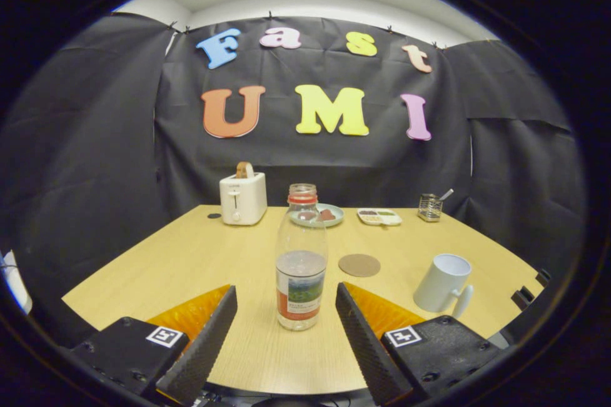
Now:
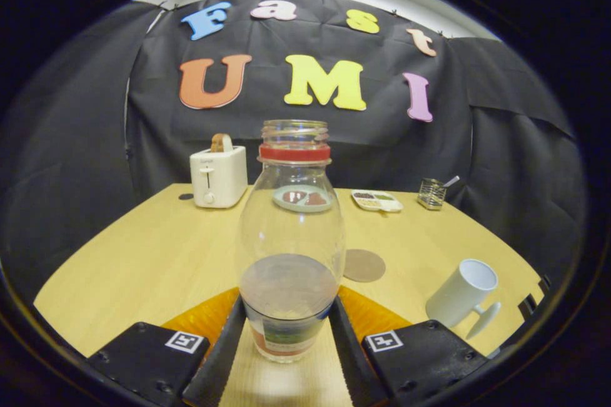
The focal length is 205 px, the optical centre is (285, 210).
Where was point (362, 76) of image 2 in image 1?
[364, 102]
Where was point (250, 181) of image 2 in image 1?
[269, 203]
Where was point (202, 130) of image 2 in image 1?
[226, 157]
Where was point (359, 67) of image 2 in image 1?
[360, 93]
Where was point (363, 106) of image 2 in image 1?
[366, 131]
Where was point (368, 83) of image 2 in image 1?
[369, 108]
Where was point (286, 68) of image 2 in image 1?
[296, 99]
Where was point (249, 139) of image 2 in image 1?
[268, 166]
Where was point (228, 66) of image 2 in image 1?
[245, 97]
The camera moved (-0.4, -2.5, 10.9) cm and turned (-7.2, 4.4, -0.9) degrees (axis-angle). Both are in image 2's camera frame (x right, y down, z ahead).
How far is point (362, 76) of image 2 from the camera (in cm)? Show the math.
Match in image 1: (364, 102)
Lens distortion: too large to triangulate
Estimated depth ≈ 71.1 cm
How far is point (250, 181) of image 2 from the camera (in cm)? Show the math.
Match in image 1: (269, 203)
Lens distortion: small
With the camera's turn undone = (269, 203) rotated by (7.2, -4.4, 0.9) degrees = (253, 176)
Disparity in y = 176 - 181 = -5 px, too small to triangulate
Estimated depth ≈ 83.4 cm
